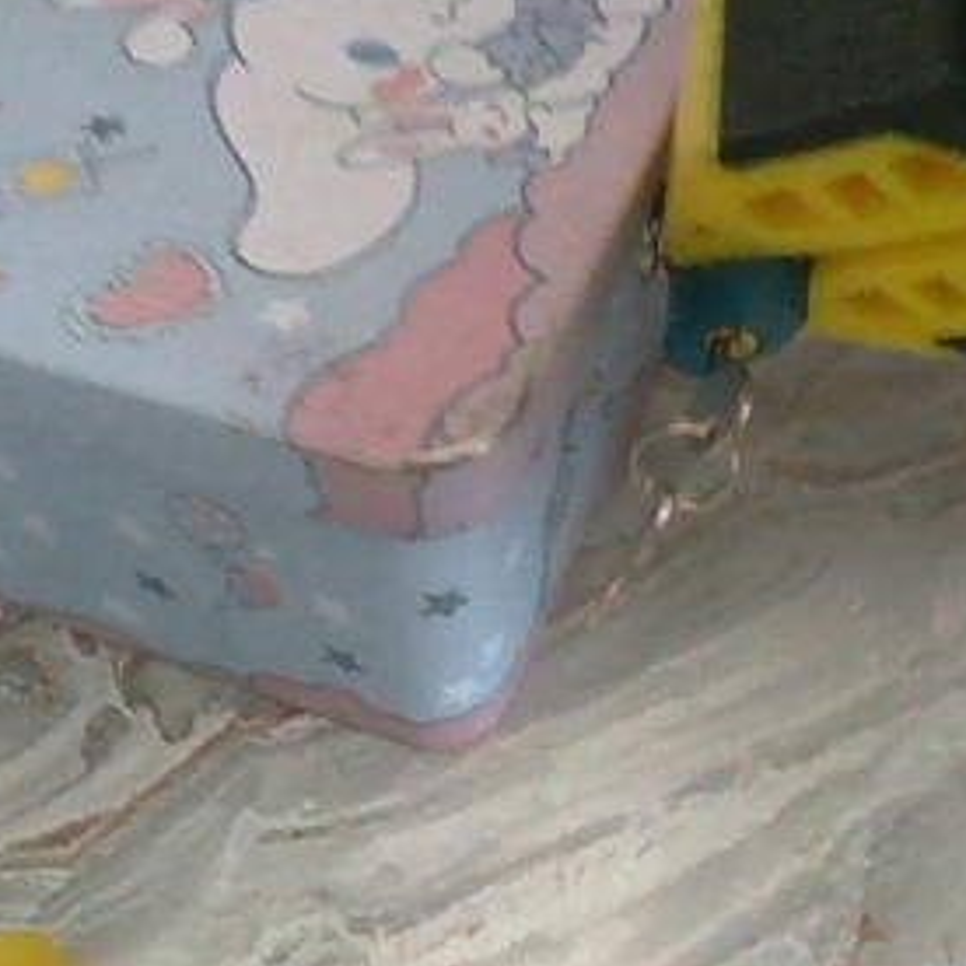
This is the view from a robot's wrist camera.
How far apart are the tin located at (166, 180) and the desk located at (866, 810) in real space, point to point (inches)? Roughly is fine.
I'd say 5 in.
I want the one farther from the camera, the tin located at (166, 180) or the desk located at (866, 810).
The desk sits farther back.
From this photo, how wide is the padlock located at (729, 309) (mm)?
Just about 20 mm.
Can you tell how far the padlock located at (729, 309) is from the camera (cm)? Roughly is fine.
That's 19 cm.
